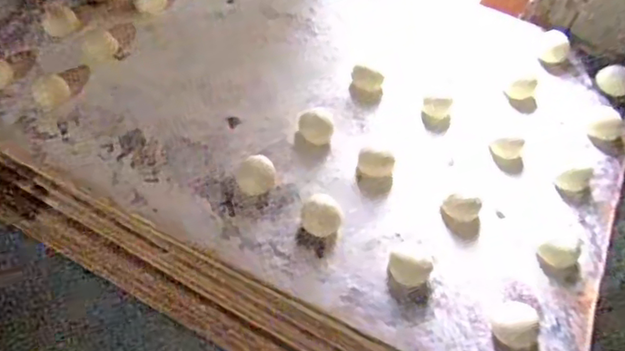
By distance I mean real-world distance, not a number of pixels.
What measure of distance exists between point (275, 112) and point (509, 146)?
221mm

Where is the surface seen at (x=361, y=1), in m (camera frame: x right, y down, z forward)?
(0.055, -0.200, 0.685)

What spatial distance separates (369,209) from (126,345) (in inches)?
11.41

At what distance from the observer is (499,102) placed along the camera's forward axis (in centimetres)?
61.1

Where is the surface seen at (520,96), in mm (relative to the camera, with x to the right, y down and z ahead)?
(211, -80, 616)

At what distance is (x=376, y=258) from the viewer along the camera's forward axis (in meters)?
0.479

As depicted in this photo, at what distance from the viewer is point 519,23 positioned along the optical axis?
692mm

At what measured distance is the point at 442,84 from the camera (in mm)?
608

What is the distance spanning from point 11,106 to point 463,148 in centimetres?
42.7

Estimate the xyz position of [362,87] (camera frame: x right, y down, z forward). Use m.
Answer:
(0.048, -0.086, 0.580)

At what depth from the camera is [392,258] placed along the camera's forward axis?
46.8 centimetres

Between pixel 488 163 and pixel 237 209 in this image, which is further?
pixel 488 163

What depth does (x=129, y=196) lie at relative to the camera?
0.491 m

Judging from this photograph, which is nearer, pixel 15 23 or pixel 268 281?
pixel 268 281

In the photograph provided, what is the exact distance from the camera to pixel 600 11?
0.657 m

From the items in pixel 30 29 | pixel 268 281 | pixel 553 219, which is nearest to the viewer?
pixel 268 281

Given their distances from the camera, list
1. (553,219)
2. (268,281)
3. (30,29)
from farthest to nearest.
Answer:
(30,29) > (553,219) > (268,281)

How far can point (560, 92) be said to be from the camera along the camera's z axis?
0.622 metres

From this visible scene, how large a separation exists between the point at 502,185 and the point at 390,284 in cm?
15.7

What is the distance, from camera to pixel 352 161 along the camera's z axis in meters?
0.535

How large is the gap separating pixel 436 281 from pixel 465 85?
0.232 m

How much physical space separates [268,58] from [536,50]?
0.961ft
